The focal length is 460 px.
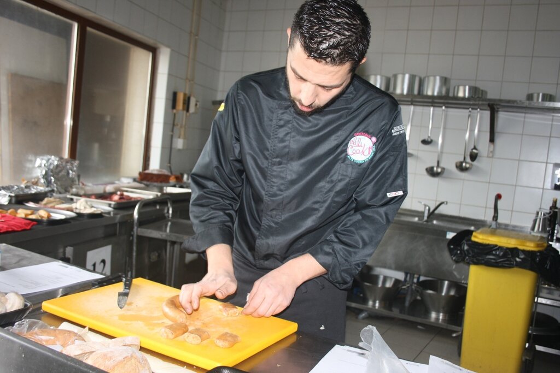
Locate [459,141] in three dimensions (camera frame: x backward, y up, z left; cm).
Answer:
(-404, 40, -156)

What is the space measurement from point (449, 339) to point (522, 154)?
5.42 ft

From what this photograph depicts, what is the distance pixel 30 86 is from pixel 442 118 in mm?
3219

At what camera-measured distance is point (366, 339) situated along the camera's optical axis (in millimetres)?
854

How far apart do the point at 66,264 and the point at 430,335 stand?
291cm

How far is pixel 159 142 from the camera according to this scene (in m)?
4.16

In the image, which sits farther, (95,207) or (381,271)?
(381,271)

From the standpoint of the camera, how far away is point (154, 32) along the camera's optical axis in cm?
382

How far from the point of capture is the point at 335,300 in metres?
1.31

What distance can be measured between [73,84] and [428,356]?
3058 millimetres

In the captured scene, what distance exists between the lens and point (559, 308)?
369 centimetres

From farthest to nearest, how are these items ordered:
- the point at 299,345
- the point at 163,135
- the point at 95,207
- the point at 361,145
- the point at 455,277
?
1. the point at 163,135
2. the point at 455,277
3. the point at 95,207
4. the point at 361,145
5. the point at 299,345

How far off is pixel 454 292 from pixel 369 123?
2967 millimetres

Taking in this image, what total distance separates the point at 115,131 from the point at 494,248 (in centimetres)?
293

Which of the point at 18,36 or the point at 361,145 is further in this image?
the point at 18,36

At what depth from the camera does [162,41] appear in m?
3.95

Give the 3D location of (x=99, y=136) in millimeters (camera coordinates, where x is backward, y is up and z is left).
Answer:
(-3586, 390, 1400)

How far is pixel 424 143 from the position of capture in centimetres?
411

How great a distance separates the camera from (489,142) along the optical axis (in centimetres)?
390

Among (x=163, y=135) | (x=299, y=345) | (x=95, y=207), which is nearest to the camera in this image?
(x=299, y=345)

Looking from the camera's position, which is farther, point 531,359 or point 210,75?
point 210,75

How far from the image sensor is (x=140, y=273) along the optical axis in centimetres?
283

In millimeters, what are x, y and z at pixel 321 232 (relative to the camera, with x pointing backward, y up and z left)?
(-1295, -130, -115)
